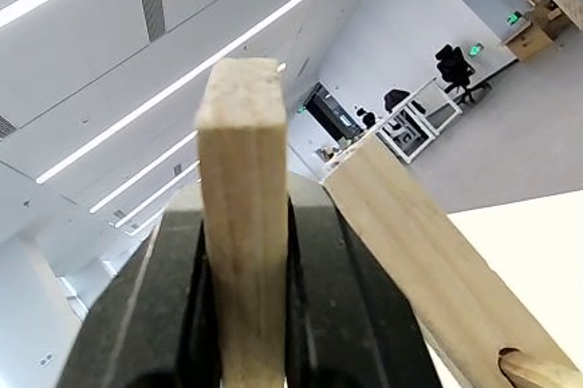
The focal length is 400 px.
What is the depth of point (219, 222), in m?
0.066
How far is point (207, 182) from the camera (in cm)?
6.4
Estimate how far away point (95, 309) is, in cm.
6.1
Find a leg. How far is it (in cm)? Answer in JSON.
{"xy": [243, 224], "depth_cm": 6.6}
